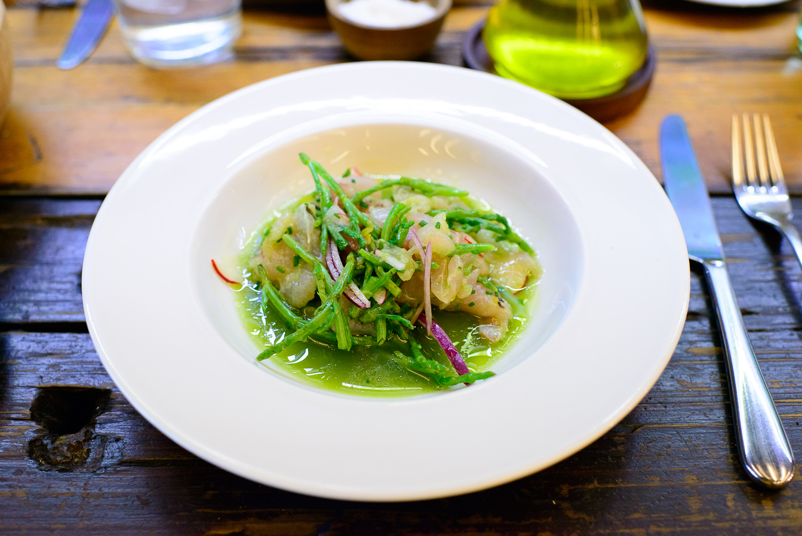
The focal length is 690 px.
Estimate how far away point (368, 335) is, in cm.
32.9
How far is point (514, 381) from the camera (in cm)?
26.5
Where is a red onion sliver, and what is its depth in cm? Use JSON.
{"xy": [427, 287], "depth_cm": 31.6}
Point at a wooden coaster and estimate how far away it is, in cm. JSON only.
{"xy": [585, 105], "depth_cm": 42.9}
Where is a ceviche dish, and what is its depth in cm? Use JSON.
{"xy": [385, 285], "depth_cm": 31.7}
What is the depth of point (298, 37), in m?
0.515
